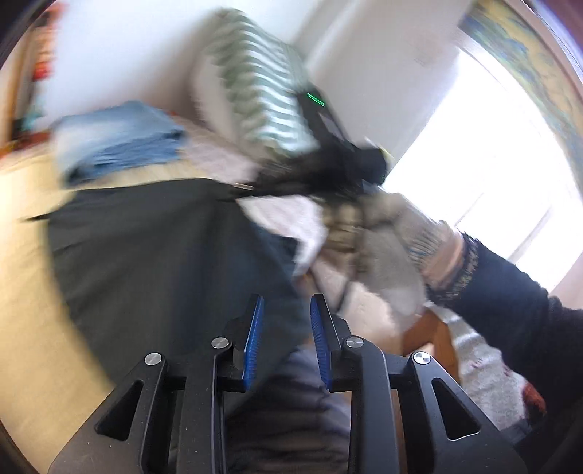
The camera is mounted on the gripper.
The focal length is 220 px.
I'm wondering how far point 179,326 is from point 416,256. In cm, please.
21.4 cm.
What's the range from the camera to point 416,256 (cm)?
18.1 cm.
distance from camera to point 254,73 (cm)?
49.2 cm.
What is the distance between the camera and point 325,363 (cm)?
7.3 cm.
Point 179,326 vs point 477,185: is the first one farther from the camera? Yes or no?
No.
